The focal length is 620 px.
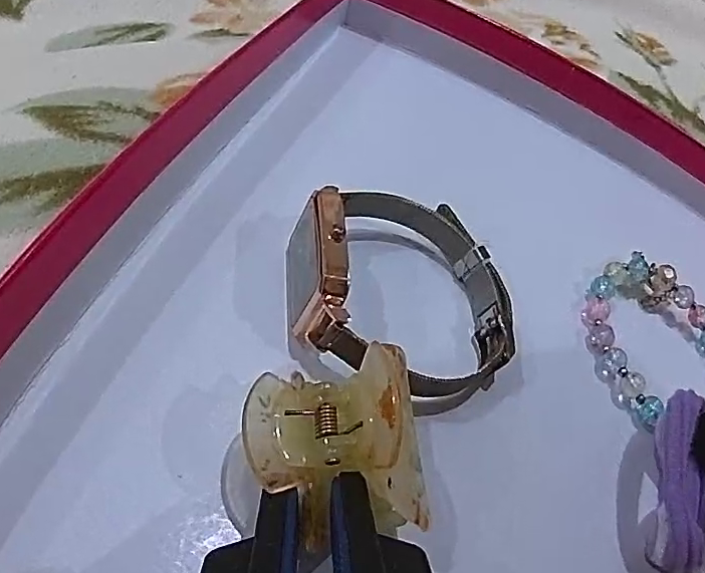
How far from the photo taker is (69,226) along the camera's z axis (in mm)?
125

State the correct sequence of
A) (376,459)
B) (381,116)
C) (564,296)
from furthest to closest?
1. (381,116)
2. (564,296)
3. (376,459)

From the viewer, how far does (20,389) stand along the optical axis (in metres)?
0.12

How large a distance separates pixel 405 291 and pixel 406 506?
0.217 ft

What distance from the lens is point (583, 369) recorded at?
0.561 feet

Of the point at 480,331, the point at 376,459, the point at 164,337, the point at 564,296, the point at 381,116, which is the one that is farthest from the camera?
the point at 381,116

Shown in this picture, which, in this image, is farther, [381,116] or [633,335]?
[381,116]

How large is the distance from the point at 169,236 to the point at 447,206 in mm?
80

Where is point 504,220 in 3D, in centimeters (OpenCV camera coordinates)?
(5.0, -2.2, 19.8)

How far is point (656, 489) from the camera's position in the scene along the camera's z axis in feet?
0.50

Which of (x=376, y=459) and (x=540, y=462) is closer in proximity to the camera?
(x=376, y=459)

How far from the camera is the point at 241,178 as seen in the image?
0.18m

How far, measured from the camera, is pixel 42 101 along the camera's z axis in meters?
0.18

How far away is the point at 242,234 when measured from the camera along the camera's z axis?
0.549 feet

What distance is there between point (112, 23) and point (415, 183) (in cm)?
14.9

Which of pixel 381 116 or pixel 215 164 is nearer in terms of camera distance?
pixel 215 164

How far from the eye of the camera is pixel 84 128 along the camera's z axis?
0.17m

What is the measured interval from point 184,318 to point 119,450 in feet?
0.12

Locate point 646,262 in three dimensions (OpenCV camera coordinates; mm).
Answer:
(101, -10, 196)

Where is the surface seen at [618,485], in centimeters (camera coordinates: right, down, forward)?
(7.3, 5.2, 15.2)

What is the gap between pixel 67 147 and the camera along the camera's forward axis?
169mm

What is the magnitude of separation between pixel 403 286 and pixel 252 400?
2.48 inches

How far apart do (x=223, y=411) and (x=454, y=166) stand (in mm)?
118
